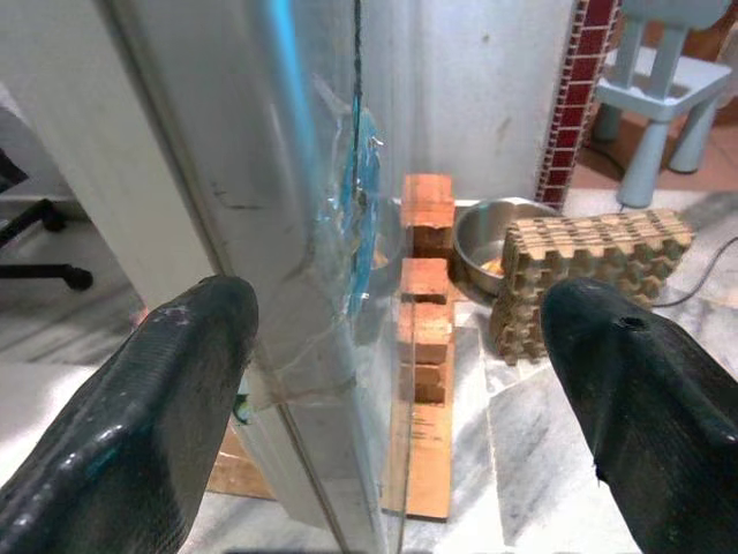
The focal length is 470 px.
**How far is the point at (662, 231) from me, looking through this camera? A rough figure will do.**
That's 31 in.

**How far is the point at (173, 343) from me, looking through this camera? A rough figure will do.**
That's 3 in.

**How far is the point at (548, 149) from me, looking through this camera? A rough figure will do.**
That's 41 in.

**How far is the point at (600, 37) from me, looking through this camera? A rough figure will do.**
That's 34 in.

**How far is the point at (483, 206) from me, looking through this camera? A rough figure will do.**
That's 43 in.

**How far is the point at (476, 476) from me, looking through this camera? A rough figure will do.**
That's 33 in.

